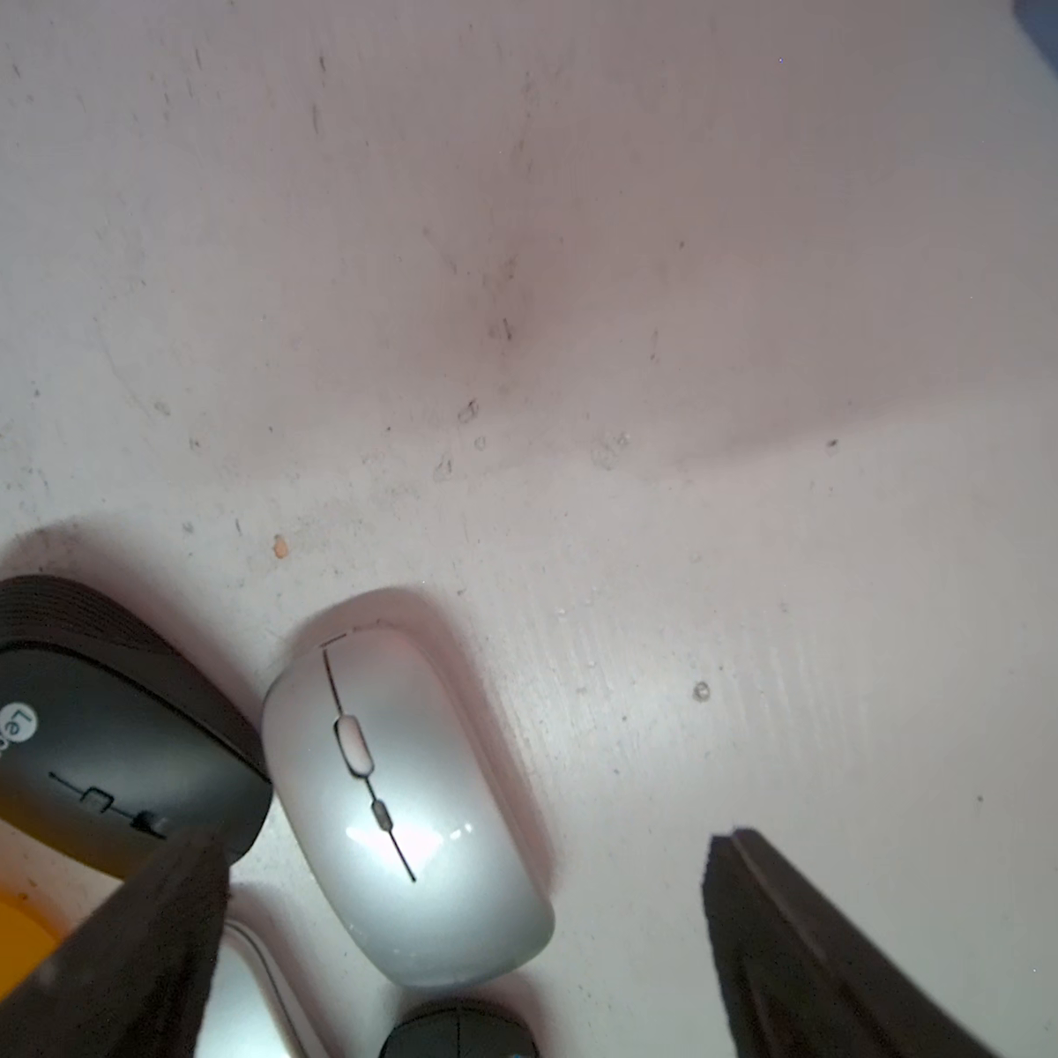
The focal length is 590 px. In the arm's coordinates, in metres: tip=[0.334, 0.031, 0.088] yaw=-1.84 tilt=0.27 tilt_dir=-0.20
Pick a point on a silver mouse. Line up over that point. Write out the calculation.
Silver mouse: pixel (379, 780)
Going straight down, the gripper lands at: (490, 655)
Offset right in the image ≈ -0.030 m
Offset up in the image ≈ -0.027 m
Image right, in the arm's axes = (cos(yaw), sin(yaw)) = (cos(-1.84), sin(-1.84)) = (-0.266, -0.964)
Image up, in the arm's axes = (-sin(yaw), cos(yaw)) = (0.964, -0.266)
Move = offset right × image right + offset up × image up = -0.030 × (-0.266, -0.964) + (-0.027) × (0.964, -0.266) = (-0.018, 0.036) m
Target = tip + move = (0.334, 0.031) + (-0.018, 0.036) = (0.316, 0.067) m
Length of the move = √((-0.018)² + 0.036²) = 0.040 m
Lined up already (within 0.02 m)? 0.040 ≥ 0.02, so no
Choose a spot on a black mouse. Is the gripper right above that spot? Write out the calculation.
Black mouse: pixel (79, 729)
Going straight down, the gripper lands at: (490, 655)
Offset right in the image ≈ -0.105 m
Offset up in the image ≈ -0.009 m
Image right, in the arm's axes = (cos(yaw), sin(yaw)) = (cos(-1.84), sin(-1.84)) = (-0.266, -0.964)
Image up, in the arm's axes = (-sin(yaw), cos(yaw)) = (0.964, -0.266)
Move = offset right × image right + offset up × image up = -0.105 × (-0.266, -0.964) + (-0.009) × (0.964, -0.266) = (0.019, 0.104) m
Target = tip + move = (0.334, 0.031) + (0.019, 0.104) = (0.353, 0.135) m
Length of the move = √(0.019² + 0.104²) = 0.106 m
Lined up (within 0.02 m)? 0.106 ≥ 0.02, so no
